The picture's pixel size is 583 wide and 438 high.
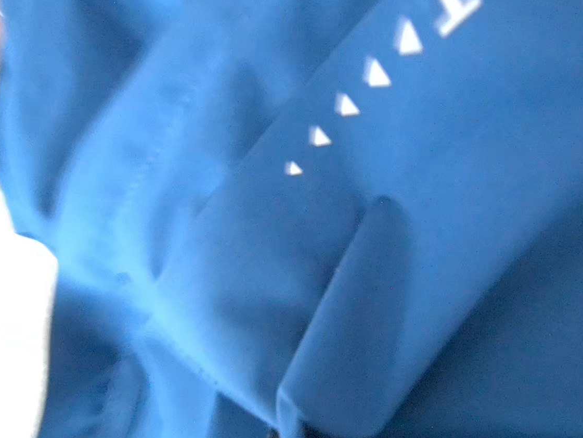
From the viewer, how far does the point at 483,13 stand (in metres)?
0.07

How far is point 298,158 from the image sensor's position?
99mm

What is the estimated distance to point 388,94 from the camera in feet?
0.29

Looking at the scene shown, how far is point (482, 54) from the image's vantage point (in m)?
0.08

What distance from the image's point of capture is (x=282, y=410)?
0.09 m

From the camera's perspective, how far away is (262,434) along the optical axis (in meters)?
0.12
